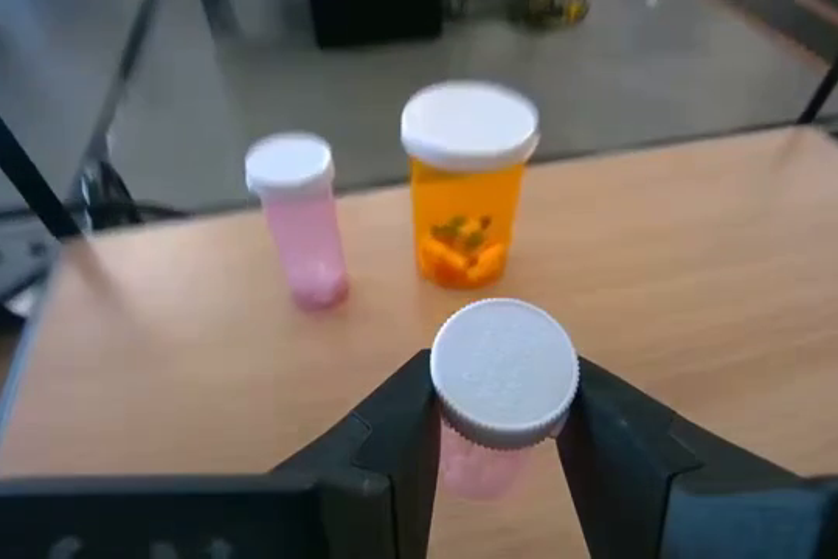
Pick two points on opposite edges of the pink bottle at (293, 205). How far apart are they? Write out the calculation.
Actual size: about 6.6 cm
Edges: (285, 134), (305, 309)
Size in pixels = sqrt((305 - 285)^2 + (309 - 134)^2) = 176 px
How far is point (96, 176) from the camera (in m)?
0.26
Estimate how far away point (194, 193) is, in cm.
163.6
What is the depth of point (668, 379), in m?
0.18
